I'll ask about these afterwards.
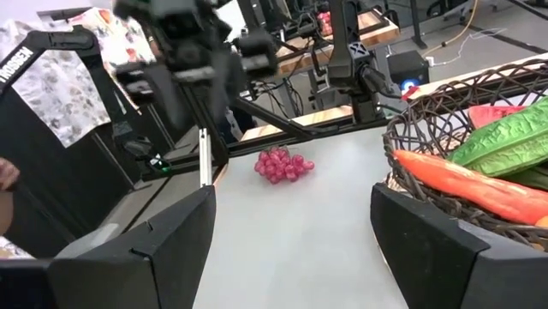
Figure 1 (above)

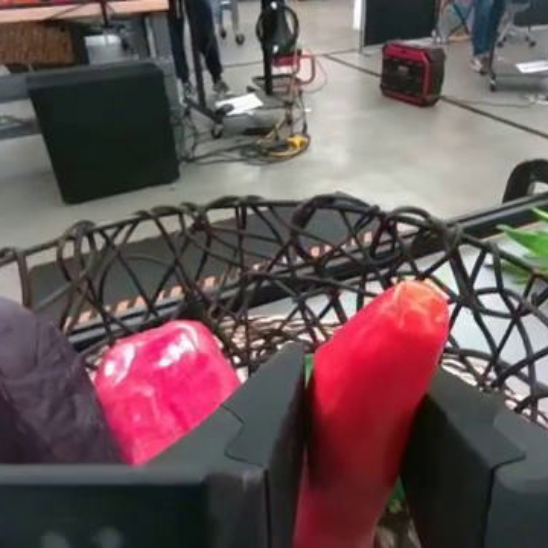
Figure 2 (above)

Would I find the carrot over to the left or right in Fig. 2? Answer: right
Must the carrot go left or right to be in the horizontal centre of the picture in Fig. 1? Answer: left
